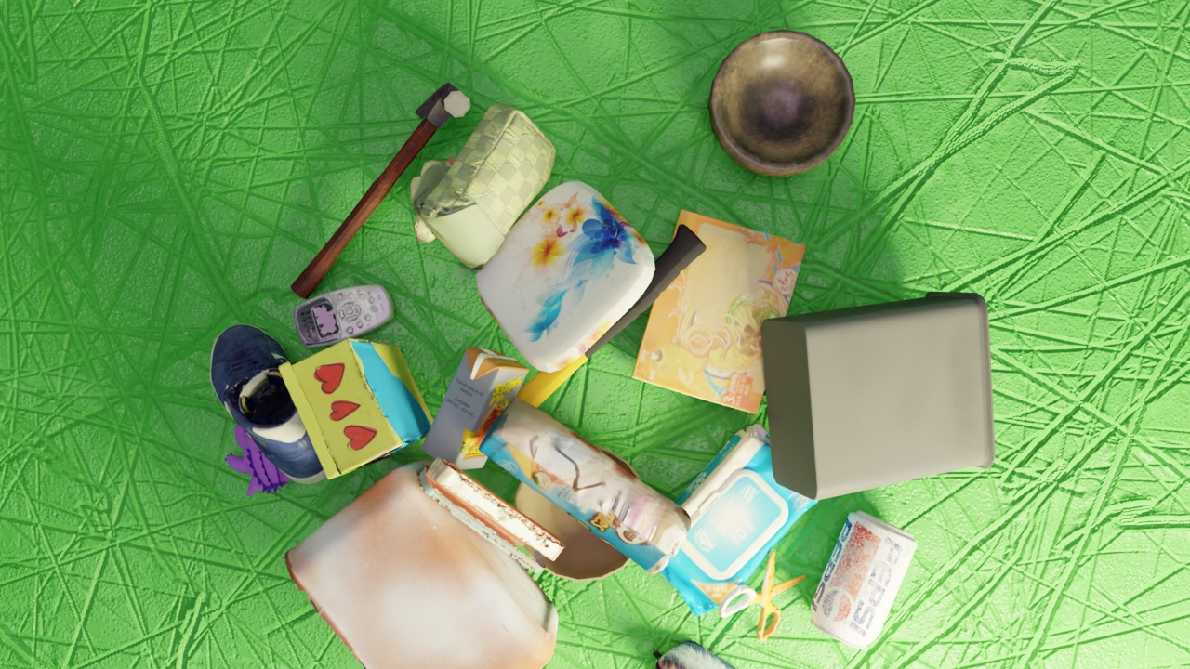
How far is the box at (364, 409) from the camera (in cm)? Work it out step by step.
Opposite edges: (333, 344), (384, 457)
Physical span across the line of sight ≈ 12.9 cm
Span in the image = √((384 - 333)² + (457 - 344)²) = 124 px
Focal length ≈ 850 px
Depth = focal length · physical span / span in the image = 850 · 12.9 / 124 = 88.4 cm
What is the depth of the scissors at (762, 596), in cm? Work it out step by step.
Opposite edges: (772, 551), (731, 615)
Physical span across the line of sight ≈ 8.5 cm
Span in the image = √((772 - 731)² + (615 - 551)²) = 76 px
Depth = focal length · physical span / span in the image = 850 · 8.5 / 76 = 95.1 cm
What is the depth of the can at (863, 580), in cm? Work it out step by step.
Opposite edges: (886, 523), (836, 639)
Physical span across the line of sight ≈ 14.2 cm
Span in the image = √((886 - 836)² + (639 - 523)²) = 126 px
Depth = focal length · physical span / span in the image = 850 · 14.2 / 126 = 95.8 cm
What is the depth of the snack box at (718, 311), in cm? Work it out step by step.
Opposite edges: (743, 226), (694, 397)
Physical span across the line of sight ≈ 20.1 cm
Span in the image = √((743 - 694)² + (397 - 226)²) = 178 px
Depth = focal length · physical span / span in the image = 850 · 20.1 / 178 = 96.0 cm
